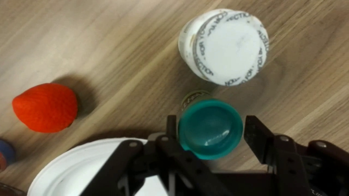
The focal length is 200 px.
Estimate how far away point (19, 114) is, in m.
0.15
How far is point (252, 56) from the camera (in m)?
0.11
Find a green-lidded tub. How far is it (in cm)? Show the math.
Location: (210, 130)
Opposite edges: (182, 111), (236, 145)
Span in the image = √((236 − 182)² + (145 − 111)²) = 64 px
Real span ≈ 5.1 cm
Depth = focal length × real span / span in the image = 200 × 5.1 / 64 = 15.9 cm
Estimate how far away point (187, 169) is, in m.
0.09
